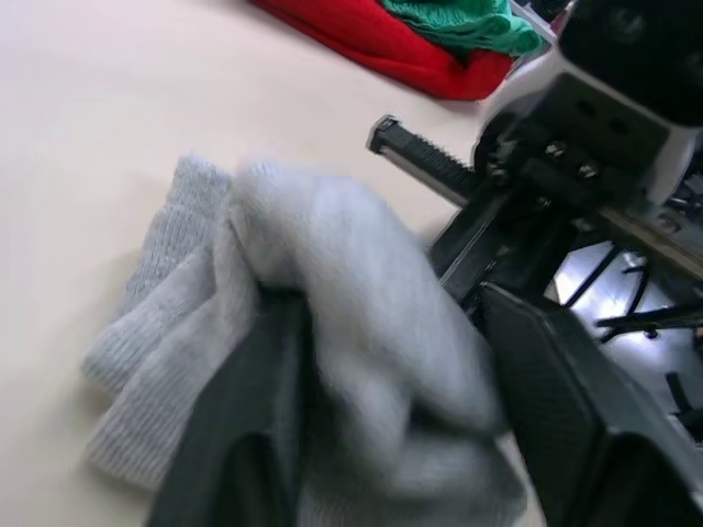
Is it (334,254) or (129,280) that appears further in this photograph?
(129,280)

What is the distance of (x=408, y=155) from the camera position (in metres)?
0.15

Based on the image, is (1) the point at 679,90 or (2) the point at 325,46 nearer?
(1) the point at 679,90

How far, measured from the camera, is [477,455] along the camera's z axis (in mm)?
79

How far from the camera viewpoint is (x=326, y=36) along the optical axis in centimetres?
29.9

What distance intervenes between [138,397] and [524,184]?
11.3 centimetres

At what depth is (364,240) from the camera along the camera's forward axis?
78 mm

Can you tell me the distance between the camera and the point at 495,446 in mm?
80

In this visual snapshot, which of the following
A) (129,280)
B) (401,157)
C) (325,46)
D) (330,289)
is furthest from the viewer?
(325,46)

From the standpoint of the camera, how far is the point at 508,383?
3.09 inches

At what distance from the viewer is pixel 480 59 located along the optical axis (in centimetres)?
34.2

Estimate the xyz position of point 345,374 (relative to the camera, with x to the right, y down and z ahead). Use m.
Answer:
(-0.001, 0.019, 0.073)

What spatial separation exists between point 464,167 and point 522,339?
83mm

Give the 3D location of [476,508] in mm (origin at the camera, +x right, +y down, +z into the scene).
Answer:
(23, 45, 78)

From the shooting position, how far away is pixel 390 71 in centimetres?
31.8

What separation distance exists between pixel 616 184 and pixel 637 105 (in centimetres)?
2.1

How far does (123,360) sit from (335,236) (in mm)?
49

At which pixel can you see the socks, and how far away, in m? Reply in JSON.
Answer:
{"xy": [331, 286], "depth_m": 0.074}
